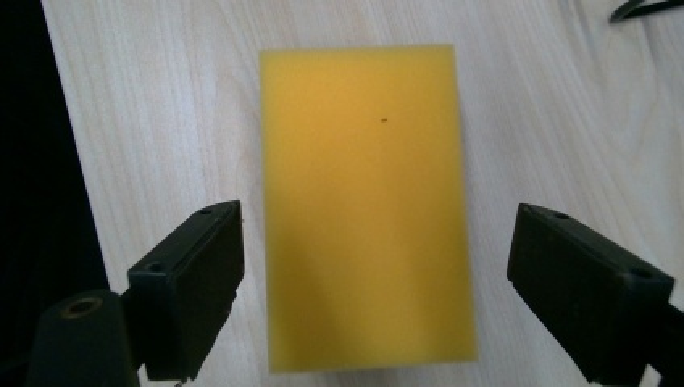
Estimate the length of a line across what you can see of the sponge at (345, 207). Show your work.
True span ≈ 6.7 cm
Edges: (265, 212), (463, 202)
Apparent span = √((463 − 265)² + (212 − 202)²) = 198 px
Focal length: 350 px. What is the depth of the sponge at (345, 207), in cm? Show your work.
Depth = focal length × true span ÷ apparent span = 350 × 6.7 ÷ 198 = 11.8 cm
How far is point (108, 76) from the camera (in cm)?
15.4
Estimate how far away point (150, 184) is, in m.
0.151
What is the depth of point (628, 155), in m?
0.155
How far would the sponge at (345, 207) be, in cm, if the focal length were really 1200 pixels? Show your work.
Depth = focal length × true span ÷ apparent span = 1200 × 6.7 ÷ 198 = 40.6 cm
